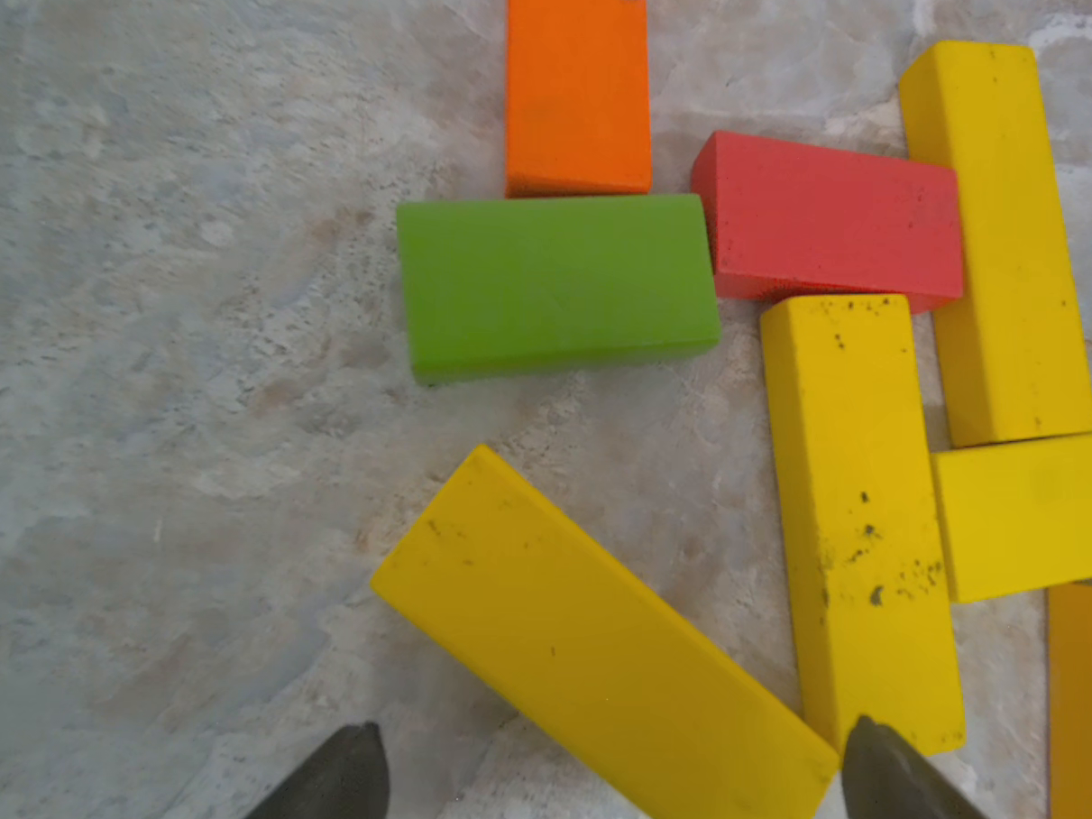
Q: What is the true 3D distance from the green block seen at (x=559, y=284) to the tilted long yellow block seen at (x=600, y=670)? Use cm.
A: 6.5 cm
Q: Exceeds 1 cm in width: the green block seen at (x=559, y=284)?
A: yes
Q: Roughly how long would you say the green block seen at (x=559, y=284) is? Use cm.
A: 5.8 cm
